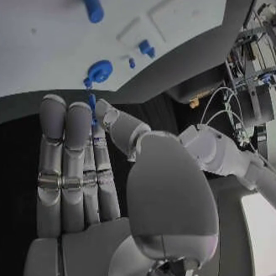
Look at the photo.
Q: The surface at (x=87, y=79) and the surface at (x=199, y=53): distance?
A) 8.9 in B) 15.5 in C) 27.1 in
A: B
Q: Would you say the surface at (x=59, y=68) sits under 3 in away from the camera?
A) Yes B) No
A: B
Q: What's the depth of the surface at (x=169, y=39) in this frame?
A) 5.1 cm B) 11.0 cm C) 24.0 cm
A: C
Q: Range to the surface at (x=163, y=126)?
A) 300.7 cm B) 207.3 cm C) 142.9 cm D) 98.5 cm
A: B
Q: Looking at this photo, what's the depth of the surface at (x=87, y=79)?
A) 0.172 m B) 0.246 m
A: B
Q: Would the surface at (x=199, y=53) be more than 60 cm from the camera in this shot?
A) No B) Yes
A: A
